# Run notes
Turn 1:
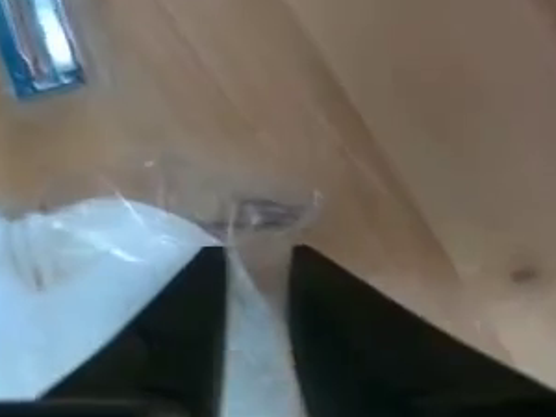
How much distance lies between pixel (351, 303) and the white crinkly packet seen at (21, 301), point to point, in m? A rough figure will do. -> 0.07 m
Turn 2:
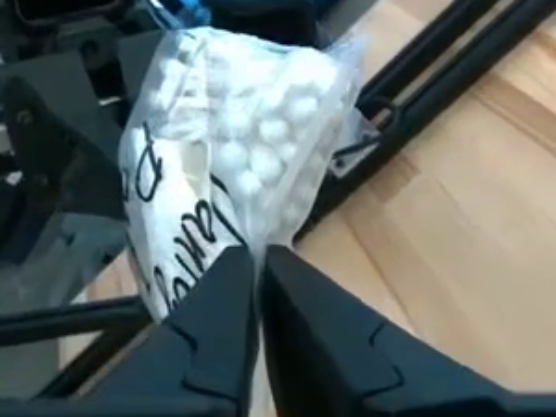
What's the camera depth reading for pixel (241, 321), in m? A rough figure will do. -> 0.08 m
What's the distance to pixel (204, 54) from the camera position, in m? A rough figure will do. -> 0.13 m
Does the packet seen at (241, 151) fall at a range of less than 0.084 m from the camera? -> no
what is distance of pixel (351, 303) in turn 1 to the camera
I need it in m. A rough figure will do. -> 0.08 m
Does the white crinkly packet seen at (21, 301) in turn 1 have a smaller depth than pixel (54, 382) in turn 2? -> yes
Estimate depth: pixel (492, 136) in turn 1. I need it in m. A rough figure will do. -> 0.10 m
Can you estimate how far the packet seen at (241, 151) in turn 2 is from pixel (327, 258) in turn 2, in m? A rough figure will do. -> 0.39 m
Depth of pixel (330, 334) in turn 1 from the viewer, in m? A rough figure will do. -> 0.09 m
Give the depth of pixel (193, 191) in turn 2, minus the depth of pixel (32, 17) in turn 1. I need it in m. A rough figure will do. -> 0.03 m
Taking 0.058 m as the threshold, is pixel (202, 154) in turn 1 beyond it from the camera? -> yes
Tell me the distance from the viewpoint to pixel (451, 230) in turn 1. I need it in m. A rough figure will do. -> 0.11 m
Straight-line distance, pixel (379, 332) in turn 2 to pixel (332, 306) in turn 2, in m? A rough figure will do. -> 0.01 m
